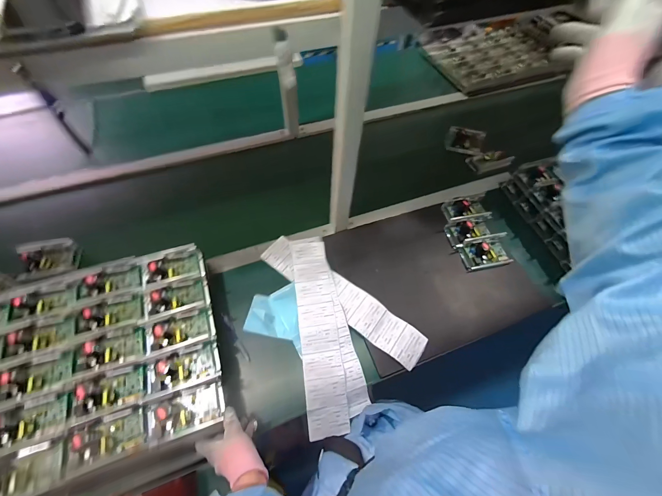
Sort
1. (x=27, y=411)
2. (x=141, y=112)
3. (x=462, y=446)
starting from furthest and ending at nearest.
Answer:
(x=141, y=112) > (x=27, y=411) > (x=462, y=446)

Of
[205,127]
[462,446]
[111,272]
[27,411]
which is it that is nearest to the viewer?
[462,446]

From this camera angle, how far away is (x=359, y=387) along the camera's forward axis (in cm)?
63.9

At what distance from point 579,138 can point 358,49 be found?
12.06 inches

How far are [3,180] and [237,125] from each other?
962 millimetres

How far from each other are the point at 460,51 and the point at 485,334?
1339 millimetres

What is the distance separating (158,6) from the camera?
355 mm

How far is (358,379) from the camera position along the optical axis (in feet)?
2.109

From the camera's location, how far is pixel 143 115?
4.019ft

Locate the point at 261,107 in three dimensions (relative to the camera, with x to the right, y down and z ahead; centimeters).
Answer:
(-35.5, -71.8, 145.8)

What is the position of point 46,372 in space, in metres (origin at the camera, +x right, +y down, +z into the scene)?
(-0.554, 0.243, 0.556)

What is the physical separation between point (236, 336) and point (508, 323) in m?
0.666

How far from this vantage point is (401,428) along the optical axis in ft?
1.165

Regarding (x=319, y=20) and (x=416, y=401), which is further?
(x=416, y=401)

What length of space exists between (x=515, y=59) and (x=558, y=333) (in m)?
1.453

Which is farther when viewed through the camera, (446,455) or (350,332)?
(350,332)

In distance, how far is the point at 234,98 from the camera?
1388 millimetres

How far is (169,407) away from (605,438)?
0.585 meters

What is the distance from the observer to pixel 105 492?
0.493 metres

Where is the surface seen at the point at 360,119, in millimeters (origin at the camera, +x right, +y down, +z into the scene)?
(54, -238, 528)

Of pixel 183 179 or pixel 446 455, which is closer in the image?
pixel 446 455

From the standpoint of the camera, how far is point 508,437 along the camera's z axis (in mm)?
213

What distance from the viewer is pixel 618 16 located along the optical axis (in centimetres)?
29.4
